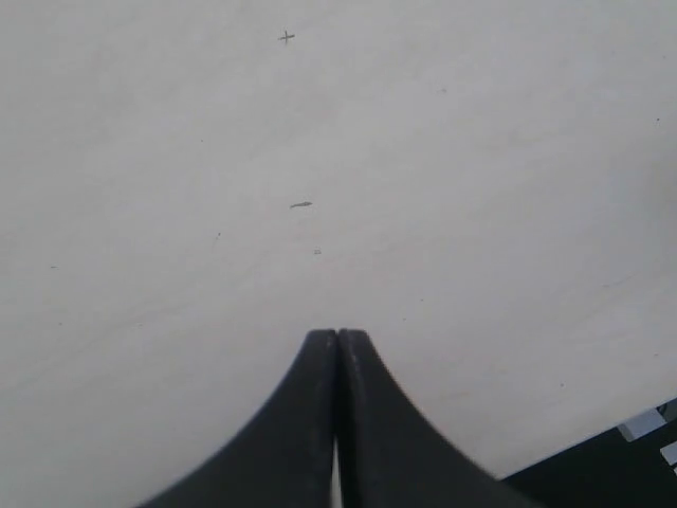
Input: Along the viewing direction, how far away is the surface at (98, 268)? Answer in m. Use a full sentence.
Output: In this image, the depth of the surface at (98, 268) is roughly 0.338 m.
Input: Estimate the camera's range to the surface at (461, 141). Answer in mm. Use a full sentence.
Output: The surface at (461, 141) sits 330 mm from the camera.
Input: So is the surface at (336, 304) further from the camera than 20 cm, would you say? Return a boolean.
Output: true
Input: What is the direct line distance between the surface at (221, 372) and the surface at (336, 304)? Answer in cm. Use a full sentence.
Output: Taking depth into account, the surface at (221, 372) and the surface at (336, 304) are 8.7 cm apart.
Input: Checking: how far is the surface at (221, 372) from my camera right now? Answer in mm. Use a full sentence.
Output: In this image, the depth of the surface at (221, 372) is roughly 340 mm.
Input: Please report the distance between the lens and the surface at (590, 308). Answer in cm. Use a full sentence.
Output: The range from the camera to the surface at (590, 308) is 33.3 cm.
